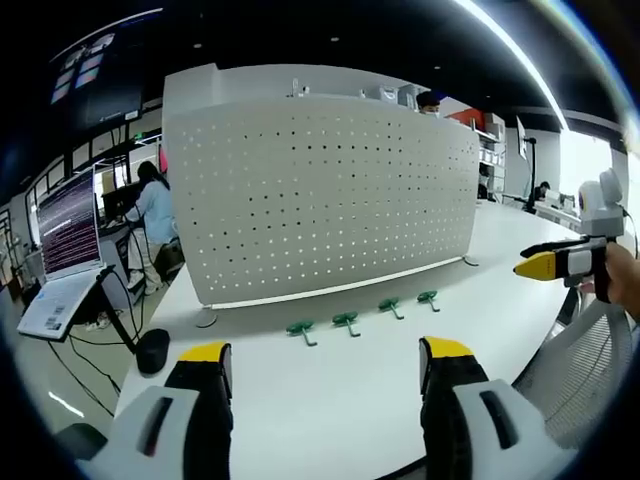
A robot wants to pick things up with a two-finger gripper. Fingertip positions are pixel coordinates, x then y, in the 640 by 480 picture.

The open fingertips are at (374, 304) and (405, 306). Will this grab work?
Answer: No

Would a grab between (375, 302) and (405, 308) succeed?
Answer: No

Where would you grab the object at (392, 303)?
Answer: [[378, 300], [406, 313]]

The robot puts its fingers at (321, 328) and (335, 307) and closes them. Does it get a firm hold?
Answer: No

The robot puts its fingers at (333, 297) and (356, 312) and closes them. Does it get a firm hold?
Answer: No

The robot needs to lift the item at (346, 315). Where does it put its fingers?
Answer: [[334, 332], [351, 309]]

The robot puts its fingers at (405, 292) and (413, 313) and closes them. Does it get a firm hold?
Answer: No

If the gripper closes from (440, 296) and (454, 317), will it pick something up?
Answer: No

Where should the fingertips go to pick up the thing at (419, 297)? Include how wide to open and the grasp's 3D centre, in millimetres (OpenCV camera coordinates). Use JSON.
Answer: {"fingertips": [[417, 291], [435, 311]], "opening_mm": 70, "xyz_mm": [203, 111, 372]}

